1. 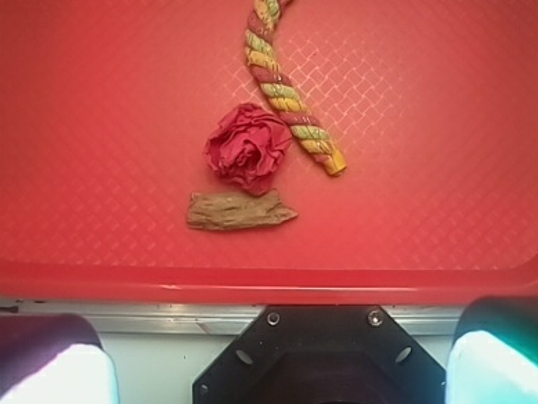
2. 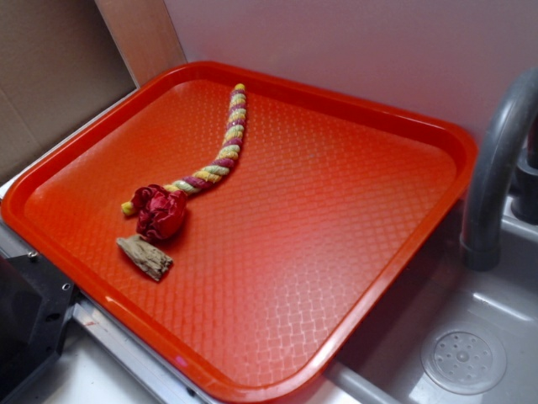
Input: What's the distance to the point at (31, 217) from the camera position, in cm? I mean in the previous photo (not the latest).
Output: ~28 centimeters
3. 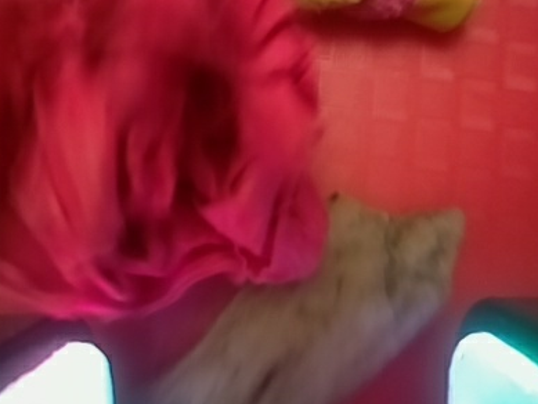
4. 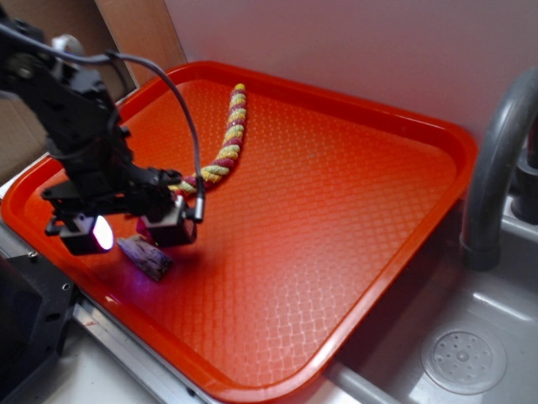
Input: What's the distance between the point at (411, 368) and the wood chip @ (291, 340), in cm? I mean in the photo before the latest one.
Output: ~3 centimeters
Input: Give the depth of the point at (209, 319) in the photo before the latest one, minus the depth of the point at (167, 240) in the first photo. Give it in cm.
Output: -20 centimeters
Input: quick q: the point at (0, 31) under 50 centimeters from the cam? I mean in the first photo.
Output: yes
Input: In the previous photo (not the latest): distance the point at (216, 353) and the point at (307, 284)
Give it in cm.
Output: ~2 centimeters
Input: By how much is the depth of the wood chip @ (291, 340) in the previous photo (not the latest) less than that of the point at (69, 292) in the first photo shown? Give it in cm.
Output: 20 centimeters
